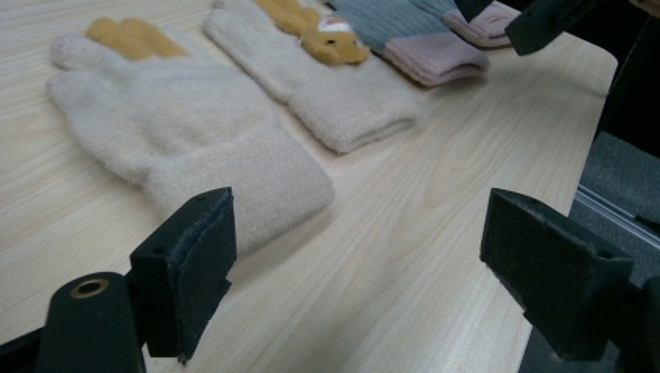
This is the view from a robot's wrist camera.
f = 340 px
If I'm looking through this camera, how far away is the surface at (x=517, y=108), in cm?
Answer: About 26.6 cm
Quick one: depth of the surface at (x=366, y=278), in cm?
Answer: About 15.3 cm
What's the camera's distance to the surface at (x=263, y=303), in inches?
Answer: About 5.5 in
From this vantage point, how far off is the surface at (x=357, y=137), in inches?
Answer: About 7.9 in
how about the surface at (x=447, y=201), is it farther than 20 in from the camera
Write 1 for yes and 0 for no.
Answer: 0
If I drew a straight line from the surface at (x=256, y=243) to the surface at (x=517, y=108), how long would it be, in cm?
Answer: About 23.3 cm
